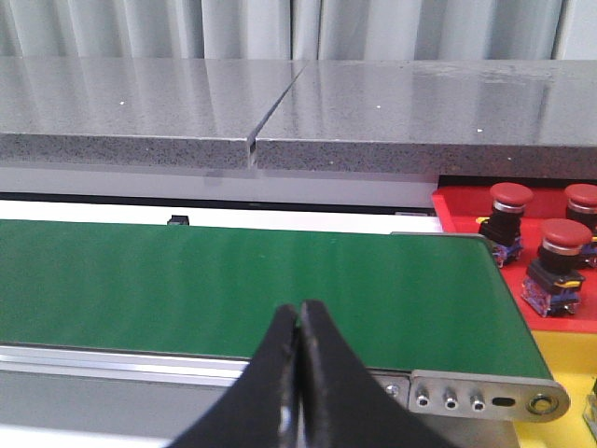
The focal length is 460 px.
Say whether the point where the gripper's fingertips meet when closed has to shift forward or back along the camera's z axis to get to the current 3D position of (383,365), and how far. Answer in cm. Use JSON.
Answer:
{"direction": "forward", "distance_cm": 13.8}

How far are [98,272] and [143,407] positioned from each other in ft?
0.35

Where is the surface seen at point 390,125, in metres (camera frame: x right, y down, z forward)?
(0.119, -0.110, 0.579)

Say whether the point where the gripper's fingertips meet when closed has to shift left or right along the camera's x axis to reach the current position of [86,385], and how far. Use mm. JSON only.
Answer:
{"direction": "left", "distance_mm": 130}

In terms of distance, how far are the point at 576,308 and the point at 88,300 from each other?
1.250ft

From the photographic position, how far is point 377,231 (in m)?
0.53

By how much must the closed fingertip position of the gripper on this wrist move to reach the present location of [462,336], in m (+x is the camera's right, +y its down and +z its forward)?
(0.096, 0.041, 0.159)

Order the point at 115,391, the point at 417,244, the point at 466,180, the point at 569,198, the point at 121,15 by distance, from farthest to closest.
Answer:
the point at 121,15, the point at 466,180, the point at 569,198, the point at 417,244, the point at 115,391

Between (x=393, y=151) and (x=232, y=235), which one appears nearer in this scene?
(x=232, y=235)

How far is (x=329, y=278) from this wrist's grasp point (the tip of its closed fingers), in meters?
0.21

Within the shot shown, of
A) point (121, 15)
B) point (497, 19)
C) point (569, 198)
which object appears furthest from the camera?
point (121, 15)

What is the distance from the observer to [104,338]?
0.912 feet

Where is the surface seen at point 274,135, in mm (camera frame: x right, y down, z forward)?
(-25, -92, 546)

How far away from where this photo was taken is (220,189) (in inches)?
23.19

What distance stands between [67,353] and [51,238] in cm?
14.7

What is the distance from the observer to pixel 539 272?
15.13 inches

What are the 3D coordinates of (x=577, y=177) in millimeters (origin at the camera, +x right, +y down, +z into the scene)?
(310, -39, 509)

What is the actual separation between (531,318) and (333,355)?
35.5 cm

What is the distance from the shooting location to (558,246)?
362 millimetres

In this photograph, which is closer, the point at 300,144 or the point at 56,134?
the point at 300,144

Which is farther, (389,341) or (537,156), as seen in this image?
(537,156)

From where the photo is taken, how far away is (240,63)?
41.23 inches

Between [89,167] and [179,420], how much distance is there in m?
0.41

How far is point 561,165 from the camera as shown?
0.51m

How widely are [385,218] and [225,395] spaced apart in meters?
0.50

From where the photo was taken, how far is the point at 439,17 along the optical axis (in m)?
1.09

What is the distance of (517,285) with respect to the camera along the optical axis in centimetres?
42.6
